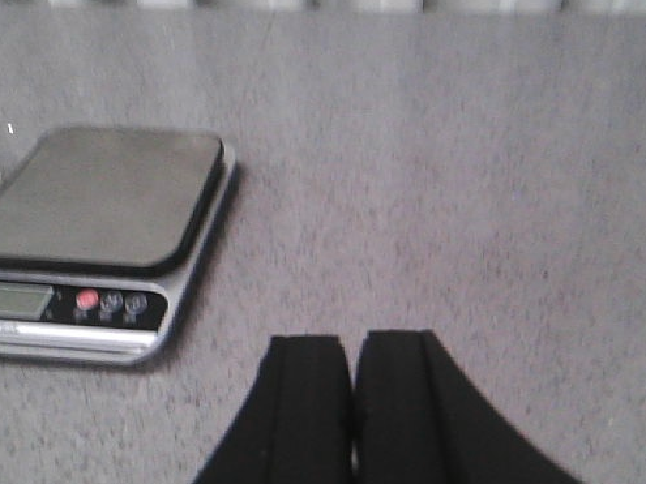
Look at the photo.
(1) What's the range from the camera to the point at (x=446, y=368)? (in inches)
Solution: Roughly 4.0 in from the viewpoint.
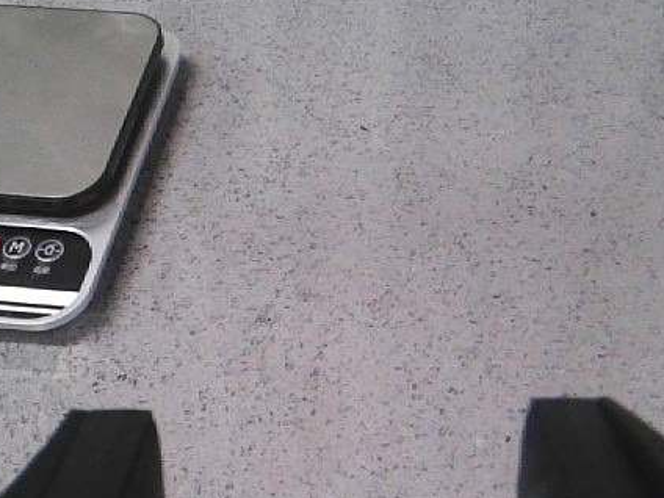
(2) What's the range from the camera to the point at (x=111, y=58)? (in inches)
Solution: Roughly 15.8 in from the viewpoint.
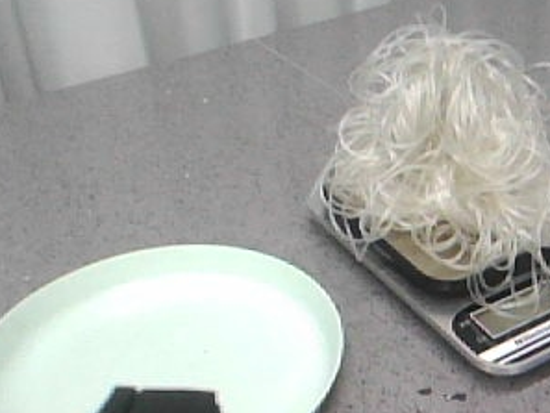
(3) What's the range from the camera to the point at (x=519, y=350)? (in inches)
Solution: Roughly 17.0 in from the viewpoint.
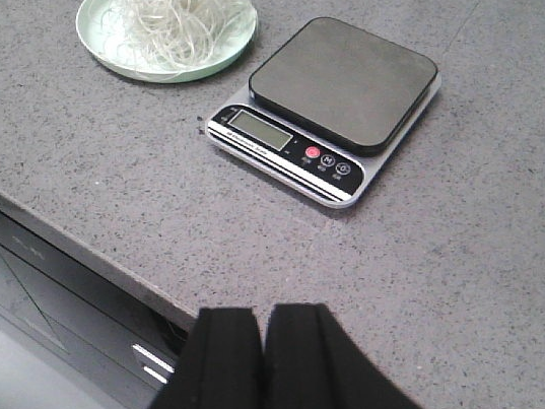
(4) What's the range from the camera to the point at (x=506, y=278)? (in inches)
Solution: Roughly 15.2 in from the viewpoint.
